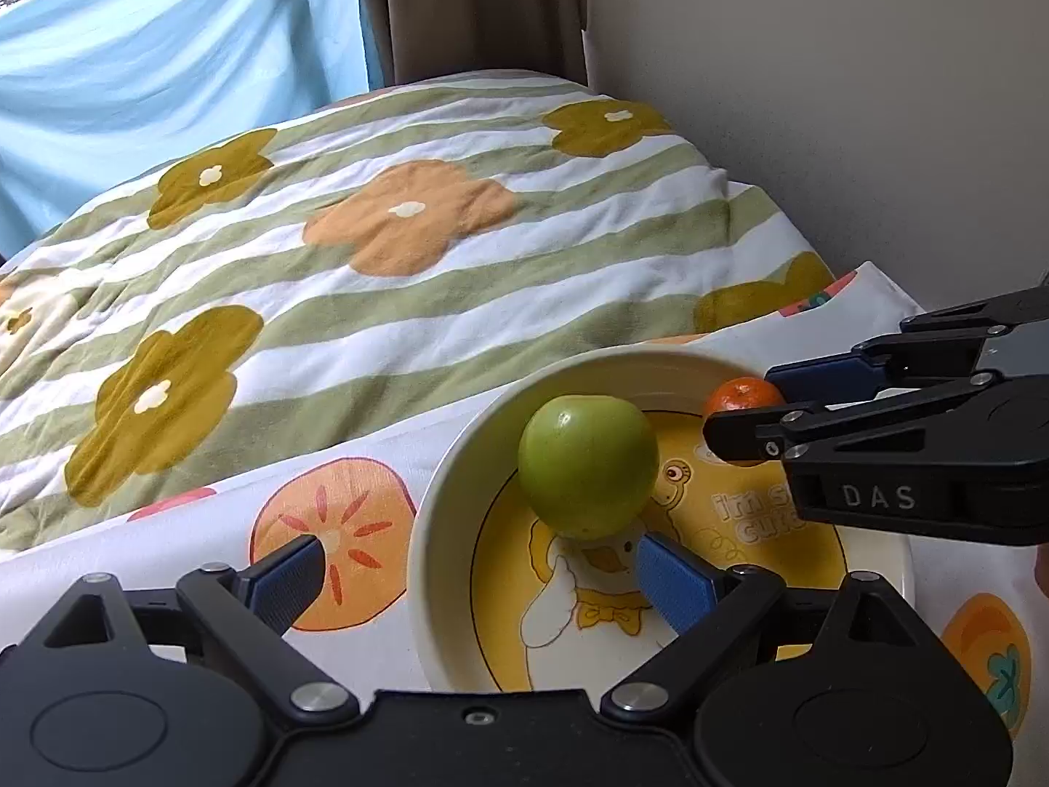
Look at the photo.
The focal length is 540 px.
**Question:** A list of the two items meant to run from left to right was accidentally written right to left. Which item heads that mistaken list, the green apple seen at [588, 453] or the orange seen at [353, 502]? Return JSON.
**Answer:** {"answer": "the green apple"}

**Question:** After mirroring the image horizontally, which of the two has the smaller x coordinate, the orange seen at [353, 502] or the green apple? Return JSON.
**Answer:** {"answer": "the green apple"}

